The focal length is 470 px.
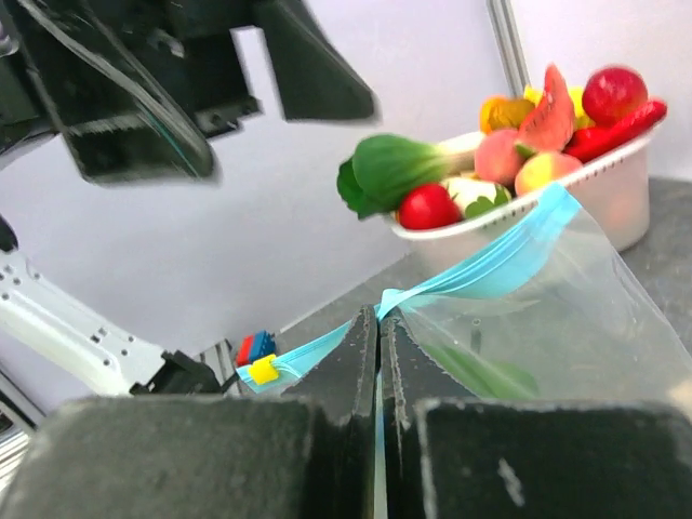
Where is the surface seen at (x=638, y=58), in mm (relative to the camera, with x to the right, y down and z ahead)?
(434, -298, 656)

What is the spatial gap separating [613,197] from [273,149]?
0.52 m

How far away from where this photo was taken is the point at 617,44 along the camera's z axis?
0.67 meters

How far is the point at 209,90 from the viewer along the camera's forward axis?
0.25m

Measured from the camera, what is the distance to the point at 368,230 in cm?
87.8

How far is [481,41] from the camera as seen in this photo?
84.7 cm

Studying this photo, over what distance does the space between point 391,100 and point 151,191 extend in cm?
42.7

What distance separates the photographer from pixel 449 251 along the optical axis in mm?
524

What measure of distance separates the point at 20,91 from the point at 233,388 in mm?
495

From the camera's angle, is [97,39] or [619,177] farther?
[619,177]

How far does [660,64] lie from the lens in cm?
63.1

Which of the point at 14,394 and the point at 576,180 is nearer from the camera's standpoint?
the point at 576,180

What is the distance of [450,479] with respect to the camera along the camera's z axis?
0.03 metres

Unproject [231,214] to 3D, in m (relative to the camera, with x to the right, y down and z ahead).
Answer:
(-0.187, -0.074, 0.792)

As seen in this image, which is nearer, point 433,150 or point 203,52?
point 203,52

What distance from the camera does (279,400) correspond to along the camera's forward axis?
3.4 centimetres

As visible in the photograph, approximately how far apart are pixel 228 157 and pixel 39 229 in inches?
11.32

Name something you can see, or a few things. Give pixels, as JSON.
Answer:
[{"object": "light-blue zipper", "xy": [469, 275]}]
